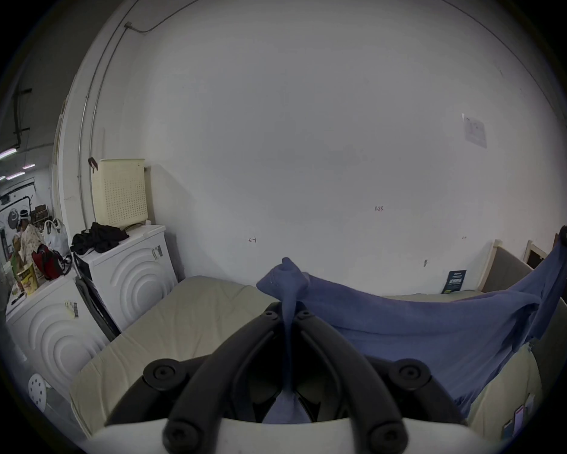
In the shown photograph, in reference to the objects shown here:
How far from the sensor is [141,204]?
945 millimetres

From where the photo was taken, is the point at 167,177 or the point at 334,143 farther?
the point at 167,177

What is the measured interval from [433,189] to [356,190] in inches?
16.62

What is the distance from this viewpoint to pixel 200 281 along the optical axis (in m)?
0.953

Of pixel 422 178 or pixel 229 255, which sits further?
pixel 229 255

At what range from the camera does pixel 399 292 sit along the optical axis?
0.801m

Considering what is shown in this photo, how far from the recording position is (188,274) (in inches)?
45.73

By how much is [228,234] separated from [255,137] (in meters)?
0.559

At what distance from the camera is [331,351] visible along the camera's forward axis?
0.057 metres

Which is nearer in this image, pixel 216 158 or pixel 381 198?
pixel 381 198

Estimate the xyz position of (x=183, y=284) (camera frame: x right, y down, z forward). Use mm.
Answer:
(-620, 355, 906)

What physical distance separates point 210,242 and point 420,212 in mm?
1205

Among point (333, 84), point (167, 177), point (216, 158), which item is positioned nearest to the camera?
point (333, 84)

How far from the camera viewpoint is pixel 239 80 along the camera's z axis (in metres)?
0.704

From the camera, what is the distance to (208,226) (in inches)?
38.90

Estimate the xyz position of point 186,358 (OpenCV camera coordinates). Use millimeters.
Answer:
(-361, 483, 442)

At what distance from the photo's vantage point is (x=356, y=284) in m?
0.853

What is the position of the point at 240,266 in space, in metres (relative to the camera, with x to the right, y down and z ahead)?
(-0.263, 0.237, 1.003)

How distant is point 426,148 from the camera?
58.5 cm

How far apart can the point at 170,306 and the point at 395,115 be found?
1.466 meters

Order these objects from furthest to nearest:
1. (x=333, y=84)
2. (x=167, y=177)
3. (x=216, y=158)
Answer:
1. (x=167, y=177)
2. (x=216, y=158)
3. (x=333, y=84)

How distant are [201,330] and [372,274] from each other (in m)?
0.879

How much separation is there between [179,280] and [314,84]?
5.340 feet
